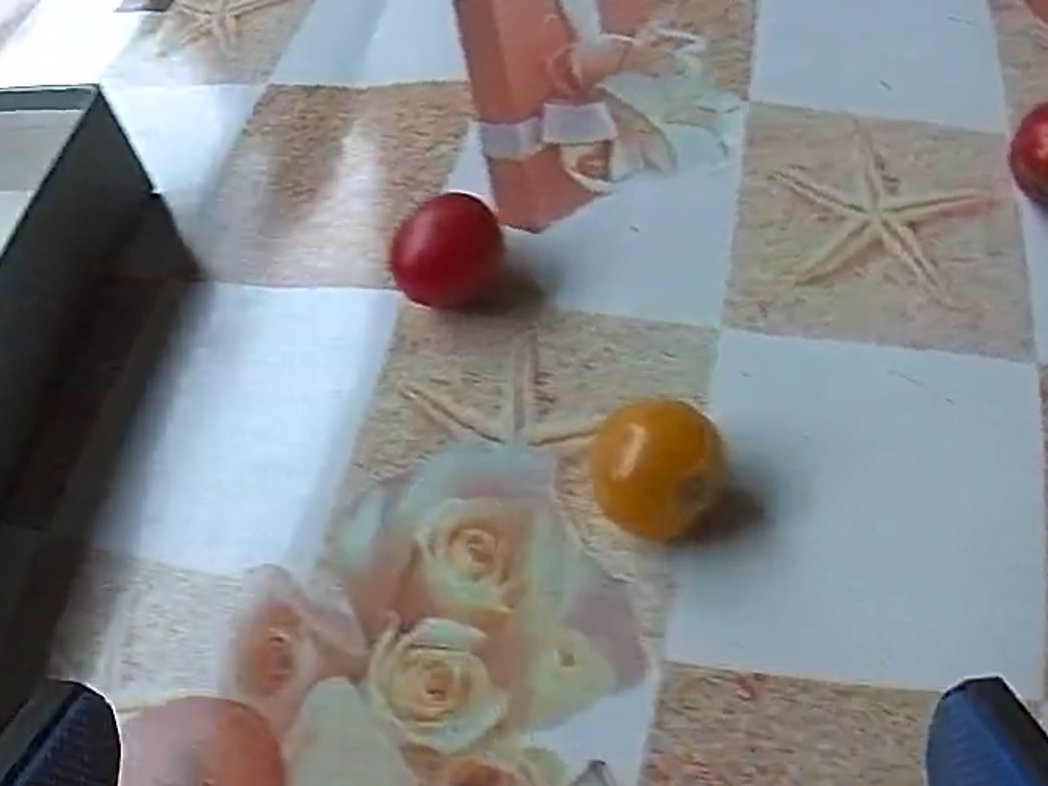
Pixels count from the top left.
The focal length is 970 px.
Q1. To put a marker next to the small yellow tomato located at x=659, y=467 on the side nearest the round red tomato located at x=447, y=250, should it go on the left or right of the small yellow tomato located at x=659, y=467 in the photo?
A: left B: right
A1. A

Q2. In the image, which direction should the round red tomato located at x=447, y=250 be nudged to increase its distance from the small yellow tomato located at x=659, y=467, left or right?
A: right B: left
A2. B

